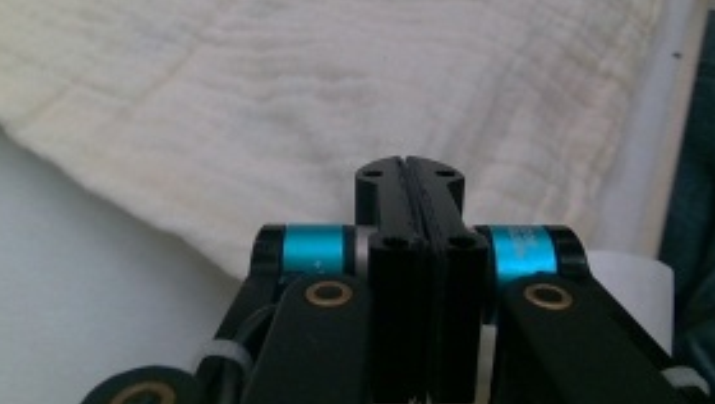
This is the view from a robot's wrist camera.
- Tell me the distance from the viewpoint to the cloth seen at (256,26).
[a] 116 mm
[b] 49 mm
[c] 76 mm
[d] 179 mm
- d
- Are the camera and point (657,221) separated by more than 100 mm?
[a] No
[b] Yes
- b
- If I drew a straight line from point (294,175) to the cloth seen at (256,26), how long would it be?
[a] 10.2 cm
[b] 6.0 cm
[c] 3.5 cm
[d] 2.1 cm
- b
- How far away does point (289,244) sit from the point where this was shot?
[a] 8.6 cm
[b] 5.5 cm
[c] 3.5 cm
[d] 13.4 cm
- a
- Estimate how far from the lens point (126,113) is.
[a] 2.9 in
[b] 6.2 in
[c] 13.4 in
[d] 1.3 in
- b
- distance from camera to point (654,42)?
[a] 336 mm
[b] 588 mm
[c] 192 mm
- c
